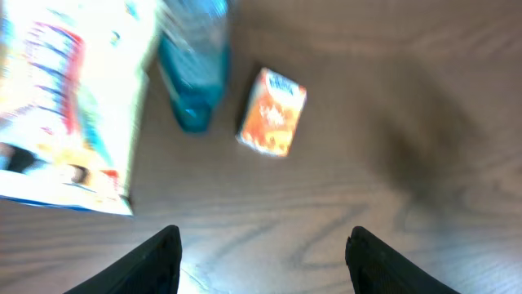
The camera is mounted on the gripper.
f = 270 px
Suppose someone stood far beyond both objects, looking straight back toward the camera. Which would be farther from them, the bottle seen at (194, 48) or the orange-and-white snack packet seen at (278, 95)? the bottle
Hauling the orange-and-white snack packet seen at (278, 95) over to the bottle seen at (194, 48), which side of the orange-and-white snack packet seen at (278, 95) is the leading side, left or right? left
Leave the leftmost of the two items and take the other. Which one gets taken, the bottle seen at (194, 48) or the orange-and-white snack packet seen at (278, 95)? the orange-and-white snack packet
